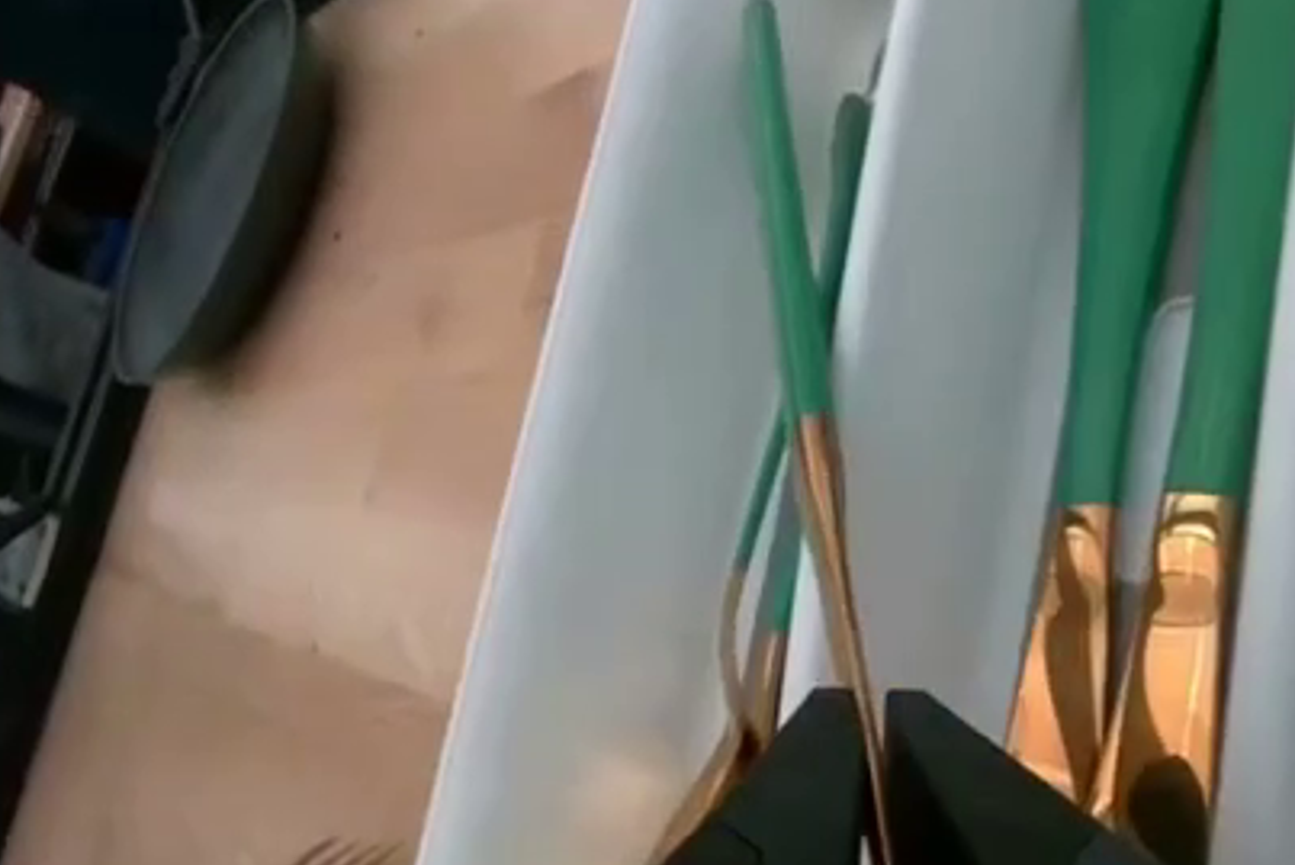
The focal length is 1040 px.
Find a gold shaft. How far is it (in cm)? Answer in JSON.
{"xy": [1065, 683], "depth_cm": 14.1}
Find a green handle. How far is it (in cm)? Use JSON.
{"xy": [1241, 252], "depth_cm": 13.9}
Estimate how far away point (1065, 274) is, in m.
0.159
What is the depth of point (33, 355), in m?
2.039
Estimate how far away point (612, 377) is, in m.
0.180
